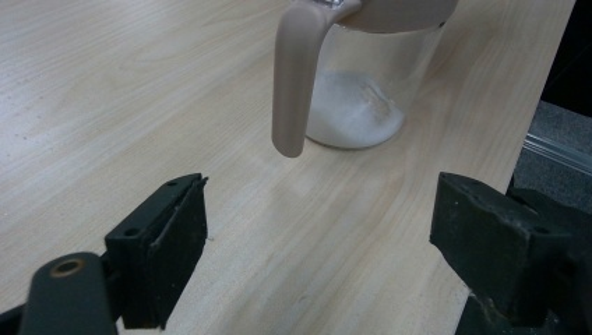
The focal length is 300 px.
Has pixel [560, 144] got more than 200 cm of space between it and the camera?
[a] No [b] Yes
[a]
which is deeper pixel [298, 90] or pixel [323, 260]
[a] pixel [323, 260] [b] pixel [298, 90]
[a]
Estimate how far from the lens pixel [309, 143] is.
[a] 9 cm [b] 19 cm
[b]
Camera distance of pixel [534, 131]?
[a] 213 cm [b] 924 cm [c] 444 cm [d] 103 cm
[d]
how far away is pixel [359, 38] from the camera in this shot
[a] 13 cm [b] 6 cm
[a]
How much distance separates the camera from pixel [38, 164]?
[a] 11 cm [b] 24 cm [c] 37 cm [d] 16 cm
[d]
